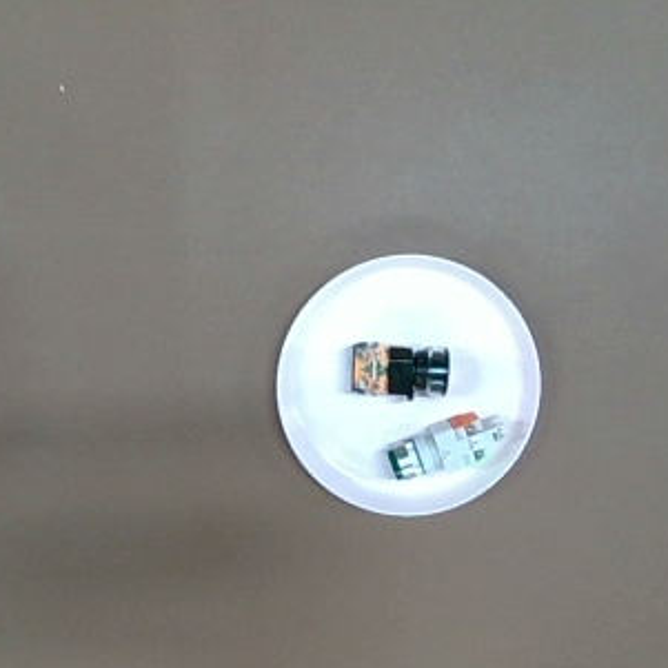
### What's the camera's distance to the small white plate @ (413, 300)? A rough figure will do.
61 centimeters

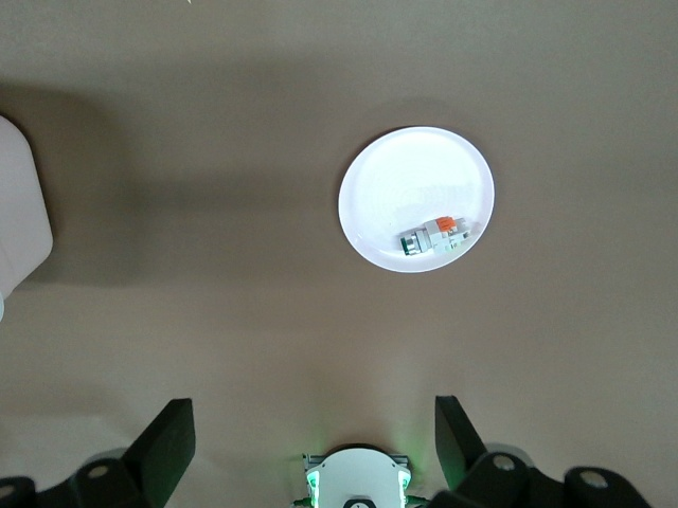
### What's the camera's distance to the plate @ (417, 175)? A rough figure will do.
49 centimeters

